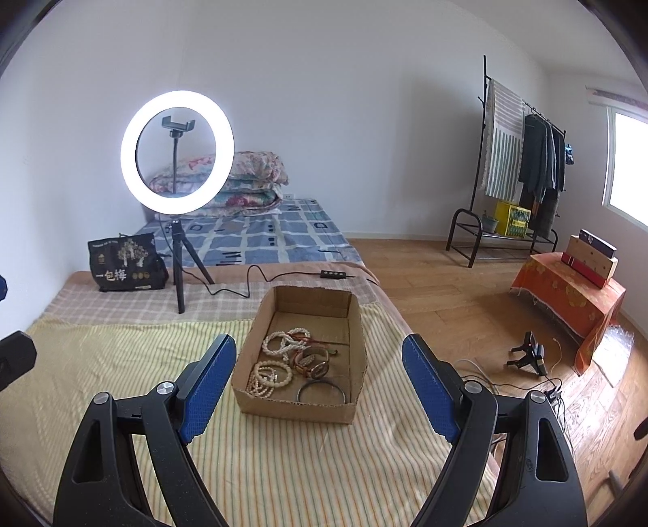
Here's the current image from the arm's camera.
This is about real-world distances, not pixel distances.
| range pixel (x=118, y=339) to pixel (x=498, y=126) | 229.4 centimetres |
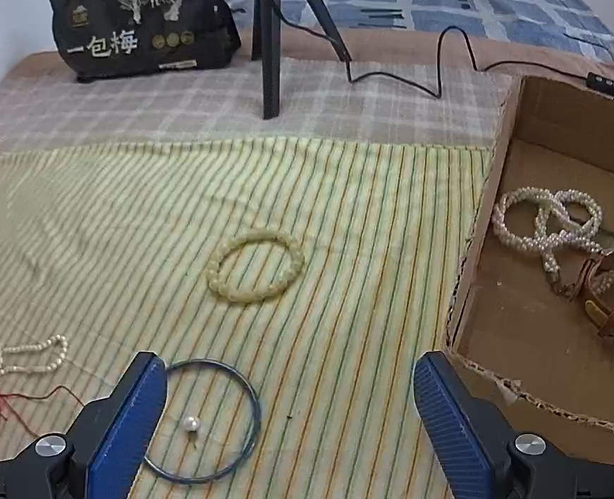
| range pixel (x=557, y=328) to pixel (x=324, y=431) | 14.1 centimetres |
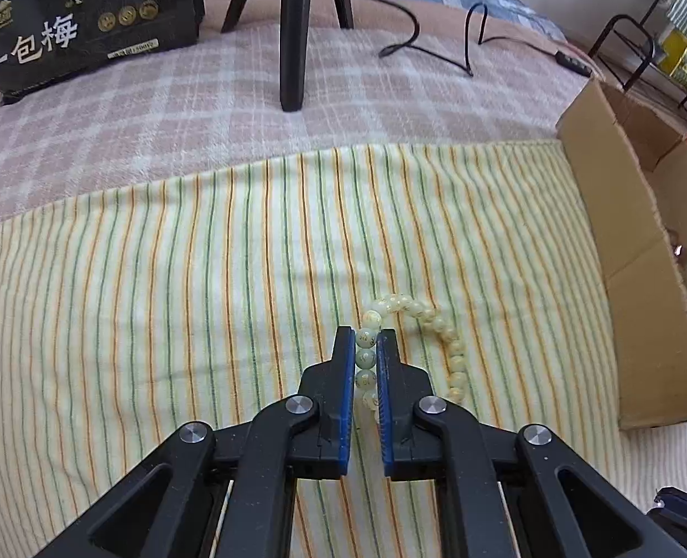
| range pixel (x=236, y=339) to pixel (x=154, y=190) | 9.1 centimetres |
